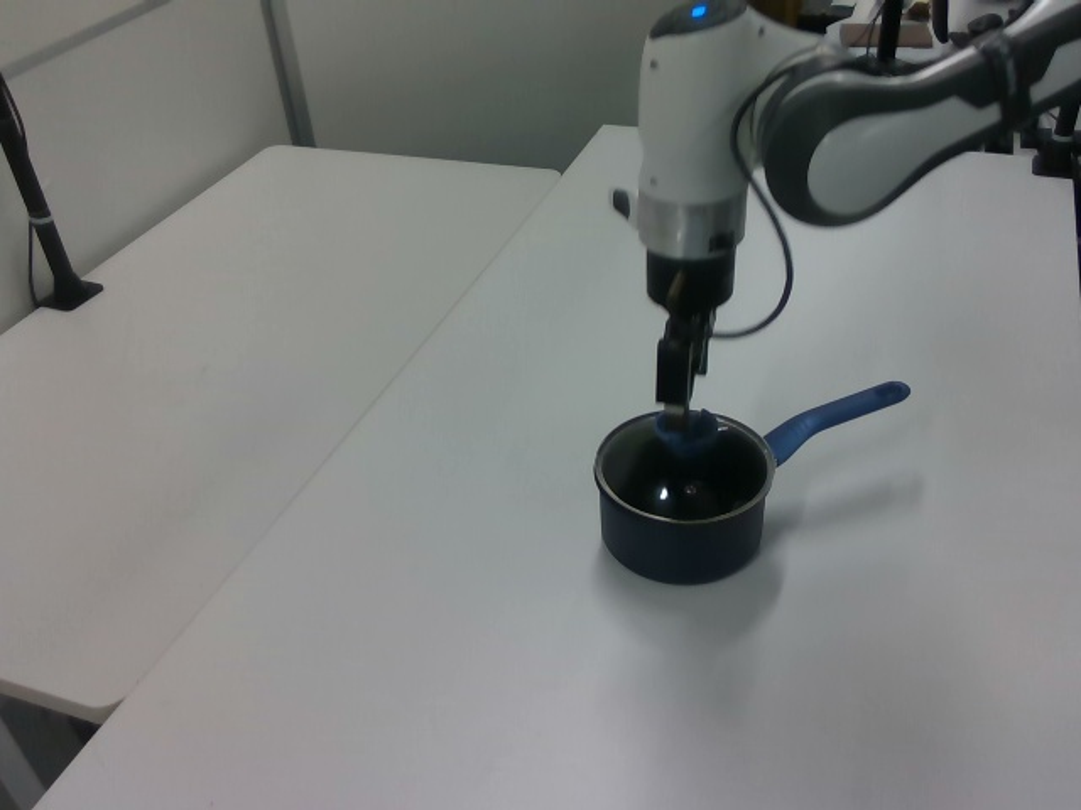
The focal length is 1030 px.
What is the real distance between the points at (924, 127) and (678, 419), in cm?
31.9
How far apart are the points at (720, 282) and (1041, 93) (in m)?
0.266
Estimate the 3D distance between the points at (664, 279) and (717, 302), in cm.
4.9
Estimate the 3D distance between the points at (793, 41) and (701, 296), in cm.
20.5
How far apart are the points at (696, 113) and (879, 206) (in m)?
0.146
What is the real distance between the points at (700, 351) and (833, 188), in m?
0.220
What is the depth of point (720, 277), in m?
0.840
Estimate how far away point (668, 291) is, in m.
0.847
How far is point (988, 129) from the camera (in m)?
0.694
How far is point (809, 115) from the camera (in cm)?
68.5
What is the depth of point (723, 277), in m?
0.842
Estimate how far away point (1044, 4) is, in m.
0.683
